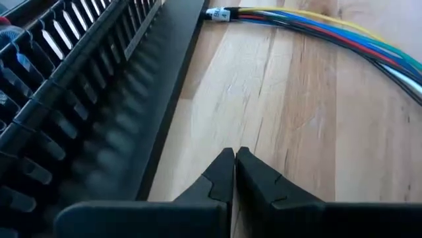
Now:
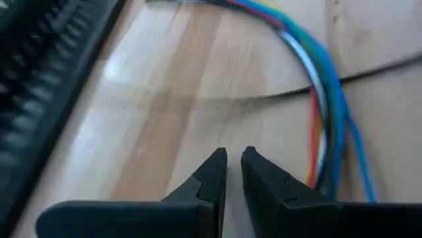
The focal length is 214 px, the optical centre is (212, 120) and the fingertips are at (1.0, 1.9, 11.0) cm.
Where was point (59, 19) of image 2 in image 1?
[130, 46]
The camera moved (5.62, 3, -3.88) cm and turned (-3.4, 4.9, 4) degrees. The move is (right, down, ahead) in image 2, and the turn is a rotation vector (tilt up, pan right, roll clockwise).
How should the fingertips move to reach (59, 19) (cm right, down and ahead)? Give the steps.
Same point in image 1: (130, 46)
Lens distortion: small
With the camera's turn undone = (130, 46) rotated by (3.4, -4.9, -4) degrees = (100, 35)
Shift in x = 100 - 59 = 41 px
Pixels from centre = 100 - 212 = -112 px
Depth = (focal length * move right - pixels from centre * move ahead) / shift = (214 * 5.62 - (-112) * (-3.88)) / 41 = (1202.68 - 434.56) / 41 = 768.12 / 41 = 18.7 cm
Right of the camera: about -13.6 cm
Down from the camera: about -8.9 cm
From the fingertips = (right, down, depth) - fingertips = (-13.6, -8.9, 18.7) - (1.0, 1.9, 11.0) = (-14.6, -10.8, 7.7) cm
Would closing now pinch that exact spot? no
